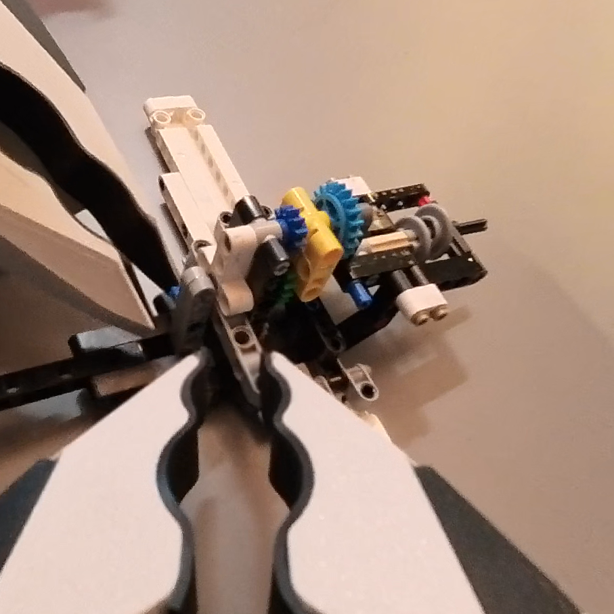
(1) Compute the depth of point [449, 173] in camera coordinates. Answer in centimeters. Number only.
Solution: 27.3
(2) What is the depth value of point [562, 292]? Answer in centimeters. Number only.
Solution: 24.6
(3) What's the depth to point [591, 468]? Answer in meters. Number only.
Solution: 0.202
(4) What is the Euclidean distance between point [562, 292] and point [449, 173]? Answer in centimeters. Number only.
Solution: 7.3
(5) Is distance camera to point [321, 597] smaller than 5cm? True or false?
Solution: False.
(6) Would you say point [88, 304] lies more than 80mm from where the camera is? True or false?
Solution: True.
